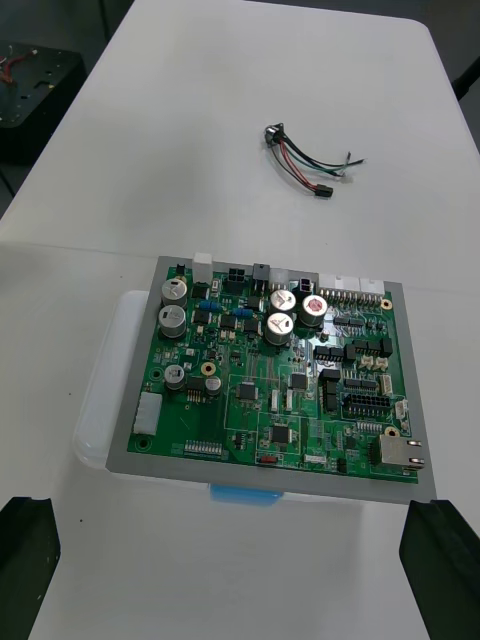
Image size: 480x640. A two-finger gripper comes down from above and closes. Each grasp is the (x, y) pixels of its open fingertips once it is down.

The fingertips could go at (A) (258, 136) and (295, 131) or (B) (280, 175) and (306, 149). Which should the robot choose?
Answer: B

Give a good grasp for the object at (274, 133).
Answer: [[280, 167], [312, 159]]

